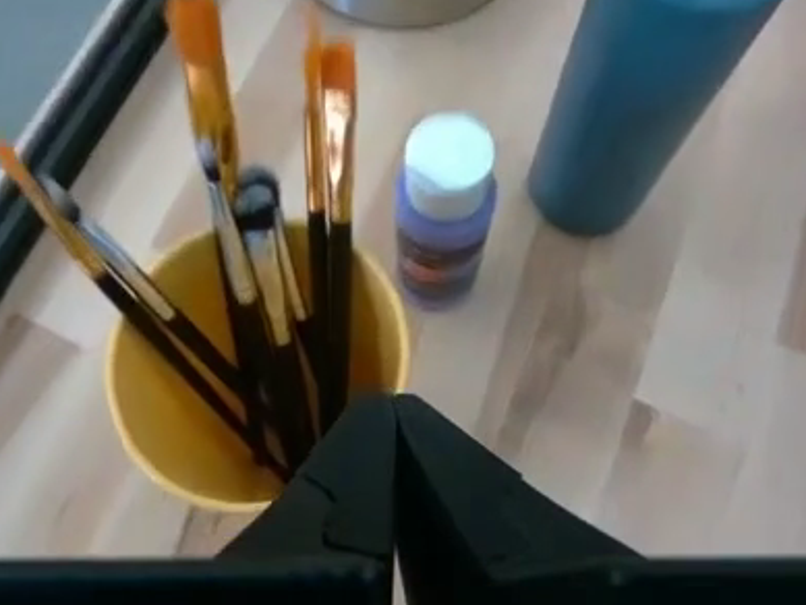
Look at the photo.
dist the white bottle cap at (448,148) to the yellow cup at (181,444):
117 mm
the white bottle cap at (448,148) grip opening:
25 mm
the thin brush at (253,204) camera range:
174 mm
